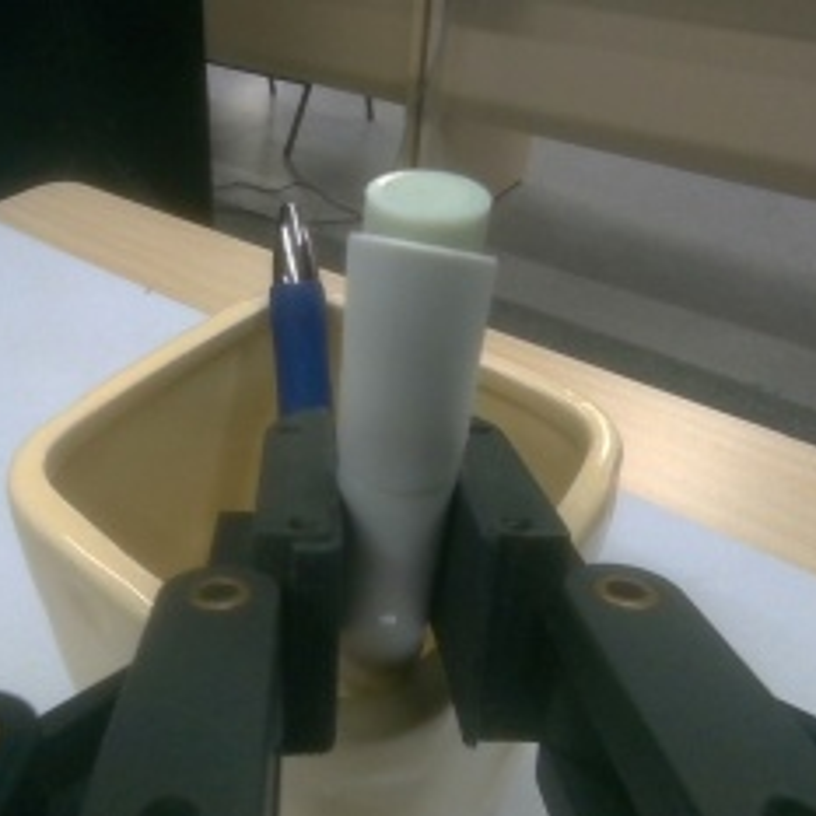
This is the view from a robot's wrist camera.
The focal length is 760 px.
### From end to end, how long is the white tube? Measure in cm. Leave out the unit.
5.6

### Do you know how wide the white tube is? Measure in cm. Leave out the unit.
1.4

### Give the 3D distance separating the pen holder at (131, 471) and the white tube at (418, 295). Measure in cm. Leave out the unit.
8.9

